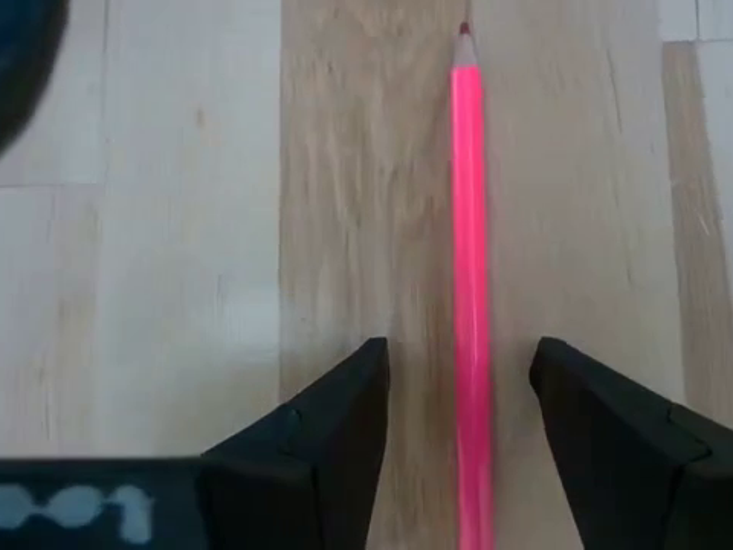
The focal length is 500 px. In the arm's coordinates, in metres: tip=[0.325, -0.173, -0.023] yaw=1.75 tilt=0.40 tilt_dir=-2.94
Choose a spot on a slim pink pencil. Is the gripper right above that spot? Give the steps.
Slim pink pencil: at (472, 364)
Going straight down, the gripper lands at: (469, 366)
Error right in the image ≈ -0.001 m
Error up in the image ≈ 0.002 m
Image right, in the arm's axes = (cos(yaw), sin(yaw)) = (cos(1.75), sin(1.75)) = (-0.178, 0.984)
Image up, in the arm's axes = (-sin(yaw), cos(yaw)) = (-0.984, -0.178)
Move = error right · image right + error up · image up = -0.001 · (-0.178, 0.984) + 0.002 · (-0.984, -0.178) = (-0.002, -0.001) m
Goal = tip + move = (0.325, -0.173) + (-0.002, -0.001) = (0.323, -0.174) m
Distance to move = √((-0.002)² + (-0.001)²) = 0.002 m
Lined up (within 0.02 m)? 0.002 < 0.02, so yes
